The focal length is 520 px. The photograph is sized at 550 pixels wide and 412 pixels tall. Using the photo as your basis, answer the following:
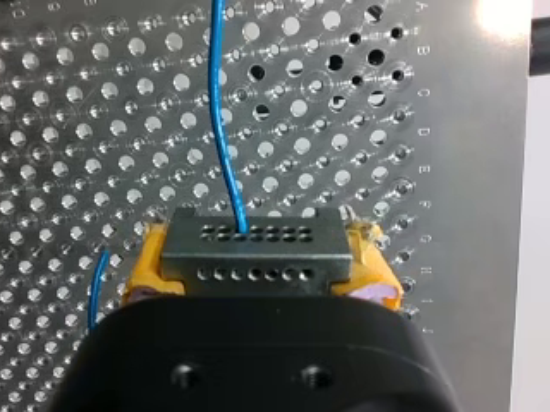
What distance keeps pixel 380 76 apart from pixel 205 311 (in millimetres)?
225

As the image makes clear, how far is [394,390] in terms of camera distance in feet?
0.236

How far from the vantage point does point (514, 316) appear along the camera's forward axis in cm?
33.3

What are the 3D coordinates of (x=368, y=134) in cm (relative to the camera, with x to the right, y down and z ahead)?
(5.3, -4.0, 29.5)

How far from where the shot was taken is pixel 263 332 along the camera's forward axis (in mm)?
81

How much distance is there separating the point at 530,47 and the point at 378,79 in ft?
0.273

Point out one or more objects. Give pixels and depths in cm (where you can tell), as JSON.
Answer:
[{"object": "connector", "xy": [253, 249], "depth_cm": 11.6}, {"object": "cable", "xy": [220, 129]}]

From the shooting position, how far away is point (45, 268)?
1.048 ft

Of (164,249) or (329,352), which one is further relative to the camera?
(164,249)

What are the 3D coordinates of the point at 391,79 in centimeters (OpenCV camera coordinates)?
(6.2, -6.8, 28.3)

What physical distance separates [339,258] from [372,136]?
7.60 inches

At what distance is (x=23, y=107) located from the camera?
286 millimetres

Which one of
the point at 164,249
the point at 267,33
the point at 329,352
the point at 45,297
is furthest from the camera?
the point at 45,297

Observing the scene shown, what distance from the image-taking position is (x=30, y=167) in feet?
0.977

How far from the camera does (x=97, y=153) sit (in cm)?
29.2

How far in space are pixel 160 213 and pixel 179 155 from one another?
38 millimetres

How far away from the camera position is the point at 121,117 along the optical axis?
284 millimetres

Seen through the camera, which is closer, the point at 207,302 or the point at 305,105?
the point at 207,302
